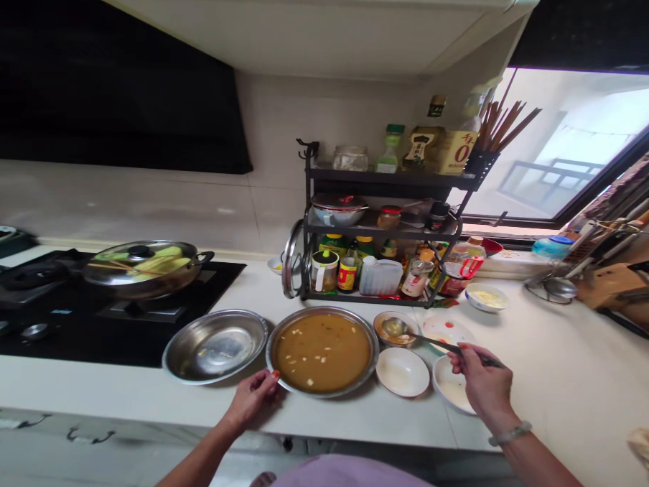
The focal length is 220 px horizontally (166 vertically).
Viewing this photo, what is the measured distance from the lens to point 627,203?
746 mm

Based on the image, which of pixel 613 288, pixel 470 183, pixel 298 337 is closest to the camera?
pixel 470 183

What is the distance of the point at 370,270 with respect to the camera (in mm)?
655

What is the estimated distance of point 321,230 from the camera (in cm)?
63.1

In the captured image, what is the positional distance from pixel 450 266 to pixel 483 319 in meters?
0.230

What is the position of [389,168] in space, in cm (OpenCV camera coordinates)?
(16.5, -25.2, 54.1)

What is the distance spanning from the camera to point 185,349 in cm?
54.1

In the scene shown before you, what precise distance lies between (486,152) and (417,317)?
2.022 feet

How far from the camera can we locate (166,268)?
713mm

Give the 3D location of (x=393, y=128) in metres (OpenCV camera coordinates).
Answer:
(0.157, -0.343, 0.481)

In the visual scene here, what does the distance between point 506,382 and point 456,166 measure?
0.543m

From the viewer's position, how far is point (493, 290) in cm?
71.6

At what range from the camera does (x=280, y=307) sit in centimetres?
69.8

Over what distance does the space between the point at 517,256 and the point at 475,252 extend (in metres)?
0.321

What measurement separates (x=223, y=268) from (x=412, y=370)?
2.317 ft

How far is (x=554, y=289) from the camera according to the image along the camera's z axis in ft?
2.208

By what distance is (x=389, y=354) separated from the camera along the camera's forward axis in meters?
0.529

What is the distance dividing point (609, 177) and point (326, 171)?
3.809 ft

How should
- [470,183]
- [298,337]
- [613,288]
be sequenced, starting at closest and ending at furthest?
[470,183], [298,337], [613,288]

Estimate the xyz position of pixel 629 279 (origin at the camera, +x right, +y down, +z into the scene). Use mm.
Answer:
(928, 146, 606)

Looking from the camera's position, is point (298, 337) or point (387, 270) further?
point (387, 270)

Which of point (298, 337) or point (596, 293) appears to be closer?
point (298, 337)
